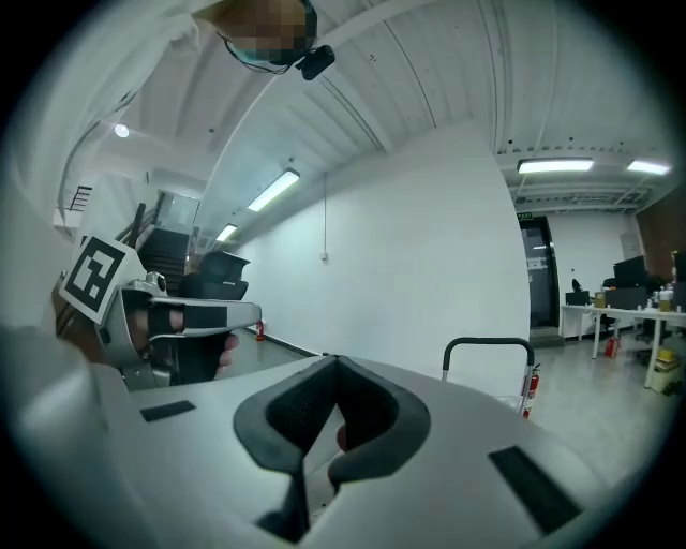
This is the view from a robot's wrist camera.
**Question:** distance from the point at (374, 327) to the point at (274, 174)? Answer in m. No need to be exact.
**Answer:** 2.3 meters.

**Question:** Estimate the camera's range to the point at (274, 174). Answer in m. No need to be exact.
**Answer:** 1.9 meters.

**Question:** Which is closest to the camera between the point at (249, 276) and the point at (430, 286)?
**Answer:** The point at (430, 286).

**Question:** Need the farther of the point at (262, 224) and the point at (374, 327) from the camera.
**Answer:** The point at (262, 224).

**Question:** The point at (361, 130) and the point at (291, 343): which of them is farther from the lens?
**Answer:** The point at (291, 343).

**Question:** Measure the straight-line distance from the point at (291, 343) to the point at (262, 224). Answer in m. No need to be exact.
**Answer:** 2.3 meters.

